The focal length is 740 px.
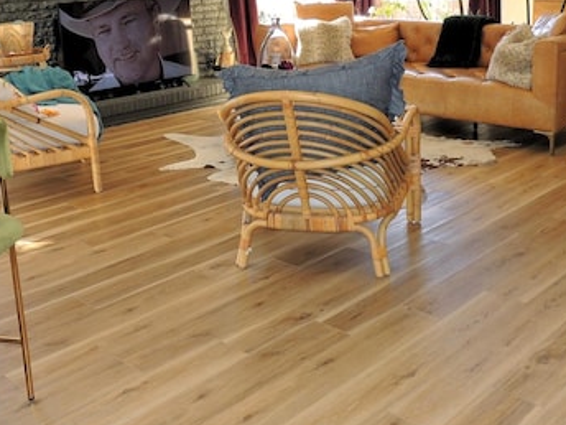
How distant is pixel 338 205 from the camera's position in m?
3.07

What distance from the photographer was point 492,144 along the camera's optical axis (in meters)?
5.21

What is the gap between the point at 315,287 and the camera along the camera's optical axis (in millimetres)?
3108

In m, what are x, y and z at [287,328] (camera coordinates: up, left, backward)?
(-0.43, -0.02, -2.78)

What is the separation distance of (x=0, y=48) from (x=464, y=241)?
3843 millimetres

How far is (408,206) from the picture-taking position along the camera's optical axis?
12.2ft

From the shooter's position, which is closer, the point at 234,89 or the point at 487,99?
the point at 234,89

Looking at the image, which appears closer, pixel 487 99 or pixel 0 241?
pixel 0 241

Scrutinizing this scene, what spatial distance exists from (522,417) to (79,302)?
179 centimetres

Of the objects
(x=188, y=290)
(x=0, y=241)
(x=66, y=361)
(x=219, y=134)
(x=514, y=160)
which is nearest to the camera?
(x=0, y=241)

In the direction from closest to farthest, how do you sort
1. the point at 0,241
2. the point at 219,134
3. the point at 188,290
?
the point at 0,241 → the point at 188,290 → the point at 219,134

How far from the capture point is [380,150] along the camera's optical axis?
9.51ft

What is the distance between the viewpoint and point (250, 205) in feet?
10.5

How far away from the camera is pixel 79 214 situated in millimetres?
4138

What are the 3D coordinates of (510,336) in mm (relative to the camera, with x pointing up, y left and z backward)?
(-440, -812, -2626)

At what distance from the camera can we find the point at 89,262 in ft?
11.4

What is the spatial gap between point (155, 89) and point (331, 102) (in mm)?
4441

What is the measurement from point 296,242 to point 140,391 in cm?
134

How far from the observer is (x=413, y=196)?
3.66 metres

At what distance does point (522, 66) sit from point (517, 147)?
573 millimetres

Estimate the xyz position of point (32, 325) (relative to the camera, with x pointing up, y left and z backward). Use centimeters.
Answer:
(-42, 95, -291)

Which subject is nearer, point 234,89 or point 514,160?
point 234,89

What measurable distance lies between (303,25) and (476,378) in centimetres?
474
